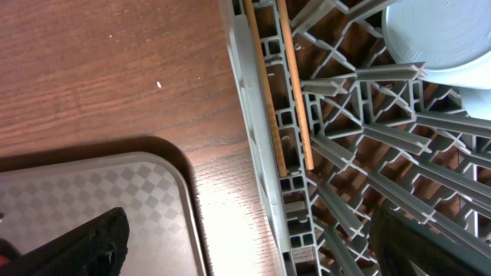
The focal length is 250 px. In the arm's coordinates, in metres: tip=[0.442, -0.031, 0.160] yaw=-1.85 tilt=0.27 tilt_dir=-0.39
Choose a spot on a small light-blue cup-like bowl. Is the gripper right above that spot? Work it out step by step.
Small light-blue cup-like bowl: pixel (453, 38)
Spot straight below the gripper: (239, 143)
Error right in the picture: about 0.131 m
Error up in the picture: about 0.087 m
Picture right, in the arm's axes = (cos(yaw), sin(yaw)) = (cos(-1.85), sin(-1.85)) = (-0.276, -0.961)
Picture up, in the arm's axes = (-sin(yaw), cos(yaw)) = (0.961, -0.276)
Move = error right * picture right + error up * picture up = 0.131 * (-0.276, -0.961) + 0.087 * (0.961, -0.276) = (0.047, -0.150) m
Target = tip + move = (0.442, -0.031) + (0.047, -0.150) = (0.489, -0.181) m
Length of the move = sqrt(0.047^2 + (-0.150)^2) = 0.157 m
Lined up (within 0.02 m)? 0.157 >= 0.02, so no
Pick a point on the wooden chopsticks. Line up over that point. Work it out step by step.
Wooden chopsticks: pixel (297, 90)
Spot straight below the gripper: (239, 143)
Error right in the picture: about 0.053 m
Error up in the picture: about 0.056 m
Picture right, in the arm's axes = (cos(yaw), sin(yaw)) = (cos(-1.85), sin(-1.85)) = (-0.276, -0.961)
Picture up, in the arm's axes = (-sin(yaw), cos(yaw)) = (0.961, -0.276)
Move = error right * picture right + error up * picture up = 0.053 * (-0.276, -0.961) + 0.056 * (0.961, -0.276) = (0.039, -0.066) m
Target = tip + move = (0.442, -0.031) + (0.039, -0.066) = (0.481, -0.097) m
Length of the move = sqrt(0.039^2 + (-0.066)^2) = 0.077 m
Already lined up (within 0.02 m)? 0.077 >= 0.02, so no
